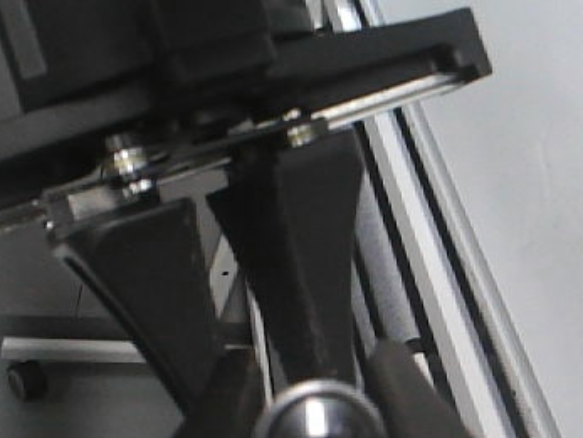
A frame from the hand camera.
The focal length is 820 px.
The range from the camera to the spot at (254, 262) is 0.180 m.
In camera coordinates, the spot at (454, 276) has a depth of 0.544 m.
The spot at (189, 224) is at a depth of 0.157 m.
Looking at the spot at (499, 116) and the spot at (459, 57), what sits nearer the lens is the spot at (459, 57).
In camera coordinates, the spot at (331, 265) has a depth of 0.171 m.
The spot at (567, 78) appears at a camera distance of 0.422 m.
